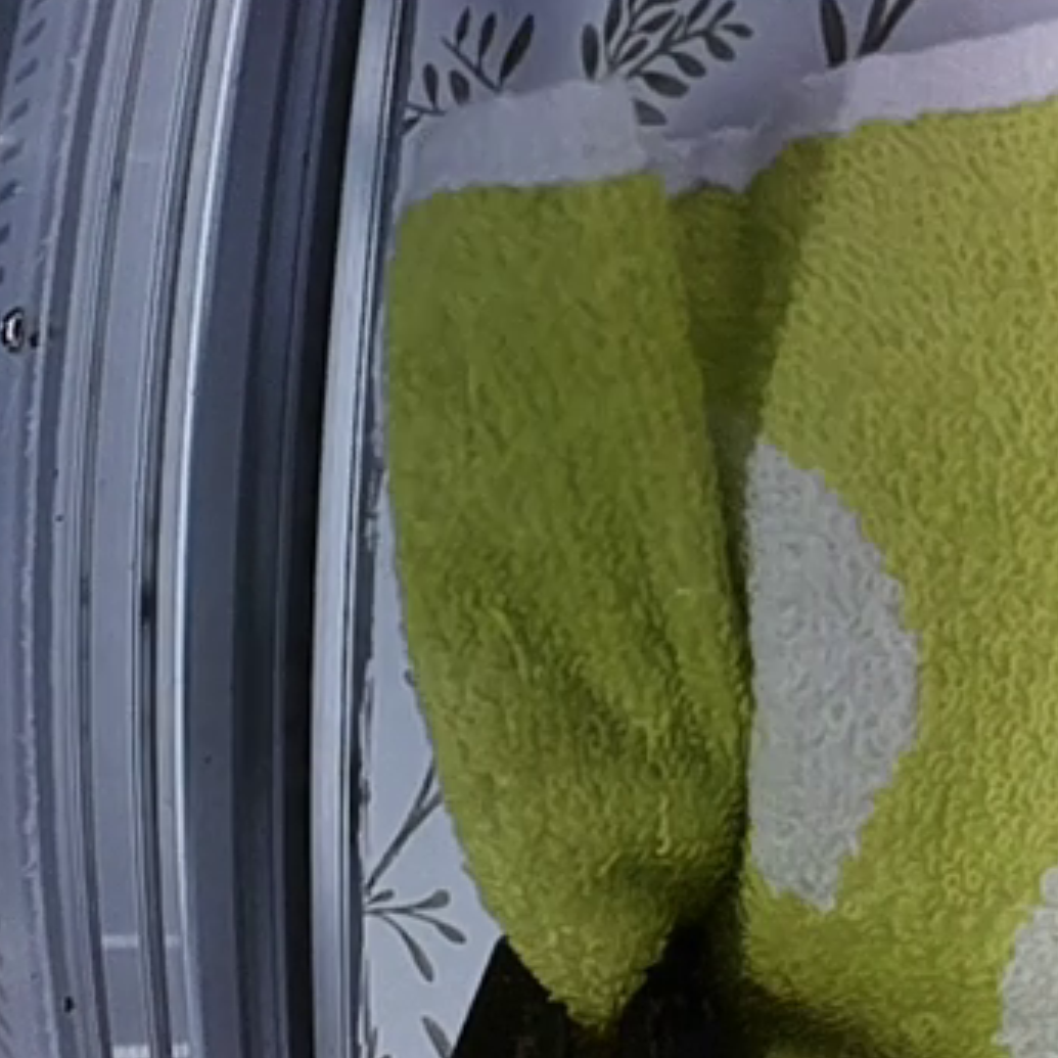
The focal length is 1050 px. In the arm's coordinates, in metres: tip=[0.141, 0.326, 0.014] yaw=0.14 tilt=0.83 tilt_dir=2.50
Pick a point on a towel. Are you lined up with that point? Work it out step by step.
Towel: at (979, 498)
Spot straight below the gripper: (649, 945)
Error right in the picture ≈ 0.039 m
Error up in the picture ≈ 0.044 m
Picture right, in the arm's axes = (cos(yaw), sin(yaw)) = (cos(0.14), sin(0.14)) = (0.990, 0.140)
Picture up, in the arm's axes = (-sin(yaw), cos(yaw)) = (-0.140, 0.990)
Move = error right × picture right + error up × picture up = 0.039 × (0.990, 0.140) + 0.044 × (-0.140, 0.990) = (0.032, 0.049) m
Goal = tip + move = (0.141, 0.326) + (0.032, 0.049) = (0.173, 0.375) m
Distance to move = √(0.032² + 0.049²) = 0.059 m
Lined up (within 0.02 m)? 0.059 ≥ 0.02, so no
